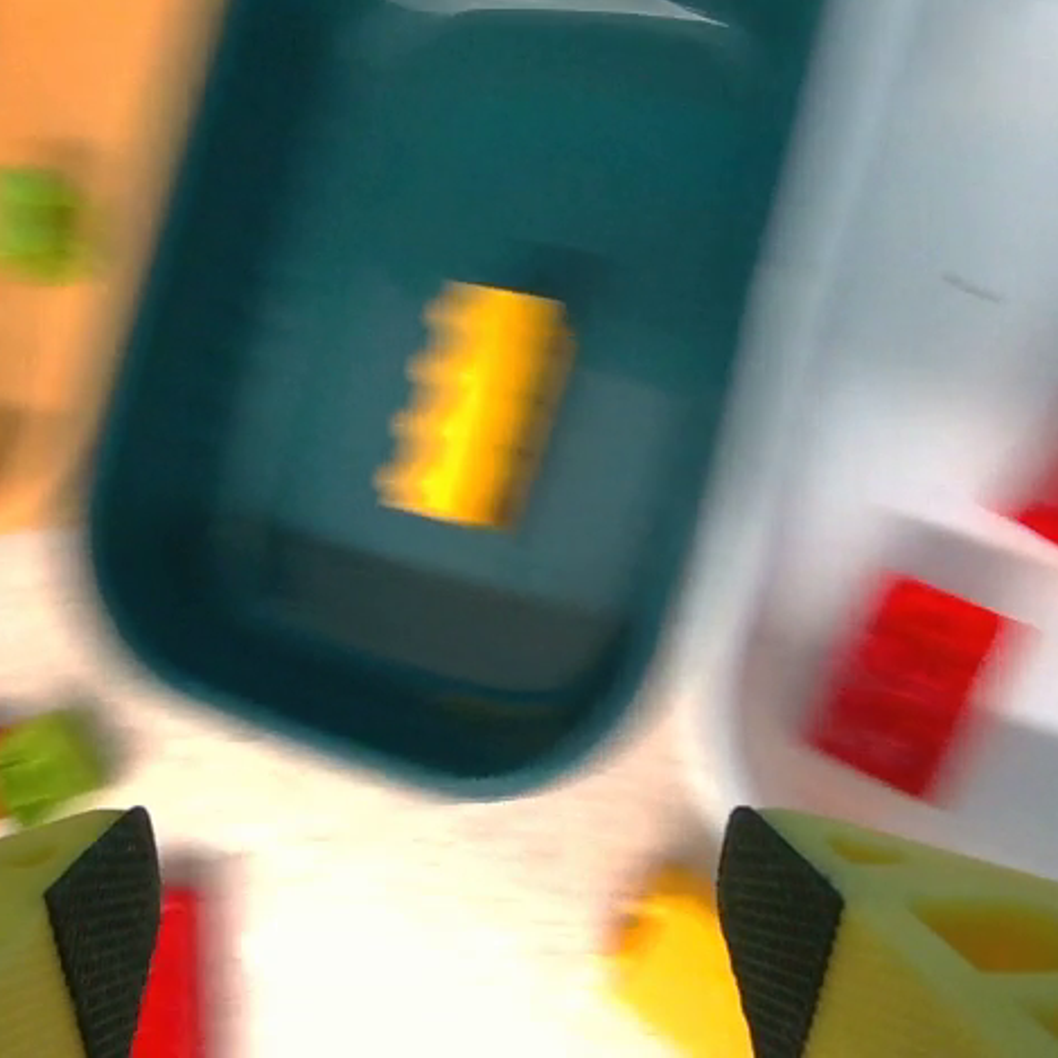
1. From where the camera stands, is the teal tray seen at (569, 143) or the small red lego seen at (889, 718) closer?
The nearer one is the small red lego.
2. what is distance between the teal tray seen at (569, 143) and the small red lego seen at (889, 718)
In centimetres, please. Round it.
About 19 centimetres.
